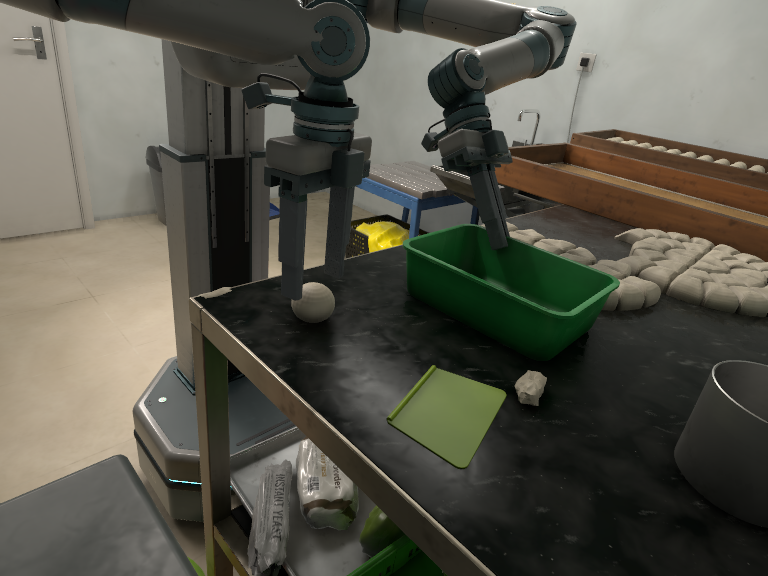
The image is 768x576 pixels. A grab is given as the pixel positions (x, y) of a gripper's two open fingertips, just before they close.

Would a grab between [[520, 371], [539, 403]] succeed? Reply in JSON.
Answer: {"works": false, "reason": "blocked"}

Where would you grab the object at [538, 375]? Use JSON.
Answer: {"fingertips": [[505, 383], [551, 401]]}

